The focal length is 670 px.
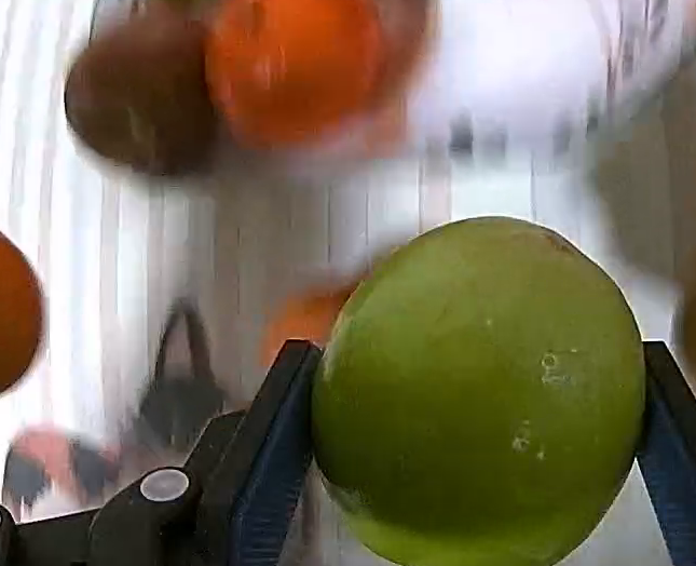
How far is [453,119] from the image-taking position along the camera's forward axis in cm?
20.2

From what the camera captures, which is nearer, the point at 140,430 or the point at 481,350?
the point at 481,350

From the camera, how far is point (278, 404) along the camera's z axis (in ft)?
0.329

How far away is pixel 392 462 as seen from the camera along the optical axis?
0.091 meters

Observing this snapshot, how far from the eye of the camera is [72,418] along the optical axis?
13.28 inches

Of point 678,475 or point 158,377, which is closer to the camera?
point 678,475

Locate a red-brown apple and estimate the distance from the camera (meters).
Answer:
(138,104), 0.221 meters

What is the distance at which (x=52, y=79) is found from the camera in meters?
0.354

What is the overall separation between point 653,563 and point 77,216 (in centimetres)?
30.6

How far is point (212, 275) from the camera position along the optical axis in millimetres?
279

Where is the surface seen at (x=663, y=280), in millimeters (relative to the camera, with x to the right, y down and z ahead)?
(93, 1, 184)

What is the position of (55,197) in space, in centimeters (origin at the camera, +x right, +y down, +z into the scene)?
(-16.4, -4.2, 34.6)

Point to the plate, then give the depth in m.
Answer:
(543, 88), 0.190 m

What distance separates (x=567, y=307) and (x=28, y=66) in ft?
1.283

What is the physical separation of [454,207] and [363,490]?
14.1cm

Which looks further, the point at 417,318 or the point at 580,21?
the point at 580,21

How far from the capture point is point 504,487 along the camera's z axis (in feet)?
0.280

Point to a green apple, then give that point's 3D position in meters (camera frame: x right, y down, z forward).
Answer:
[478,396], at (0.017, 0.015, 0.086)

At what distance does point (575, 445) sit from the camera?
0.084 meters
